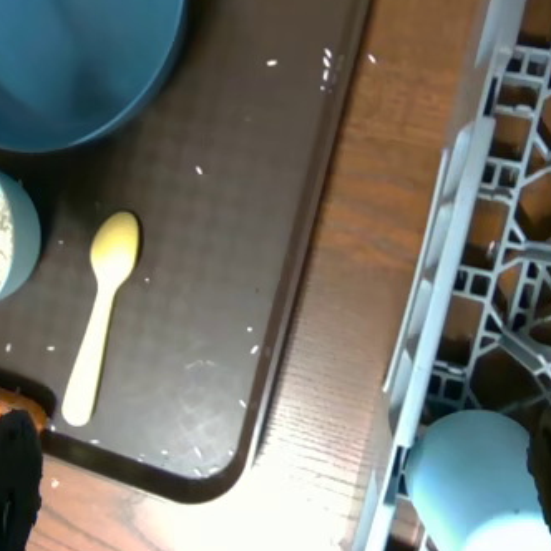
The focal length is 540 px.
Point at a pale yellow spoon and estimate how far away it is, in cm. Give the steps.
Pixel: (117, 243)
Edge pixels: (82, 425), (121, 211)
Span in pixels = √((121 − 82)² + (425 − 211)²) = 218 px
Actual span ≈ 16.1 cm
Distance from the camera = focal length × actual span / span in pixels = 540 × 16.1 / 218 = 39.9 cm
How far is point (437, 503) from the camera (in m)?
0.256
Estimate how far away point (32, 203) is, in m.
0.390
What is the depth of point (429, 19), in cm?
34.0
